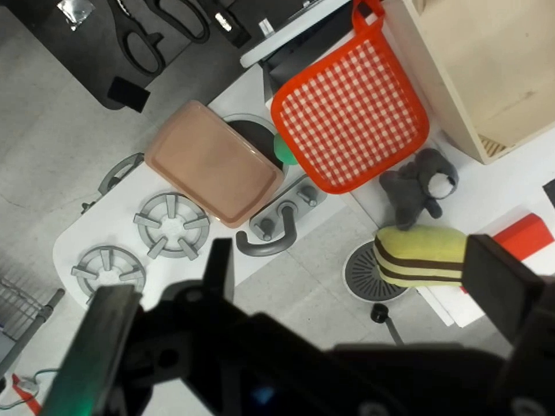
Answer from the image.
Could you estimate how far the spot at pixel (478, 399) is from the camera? ~8.1cm
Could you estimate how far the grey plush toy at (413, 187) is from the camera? ~34.5cm
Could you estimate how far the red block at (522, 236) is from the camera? ~38.1cm
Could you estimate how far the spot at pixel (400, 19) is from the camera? ~28.5cm
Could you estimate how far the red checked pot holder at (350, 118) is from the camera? ~34.5cm
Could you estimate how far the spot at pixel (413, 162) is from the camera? ~35.1cm
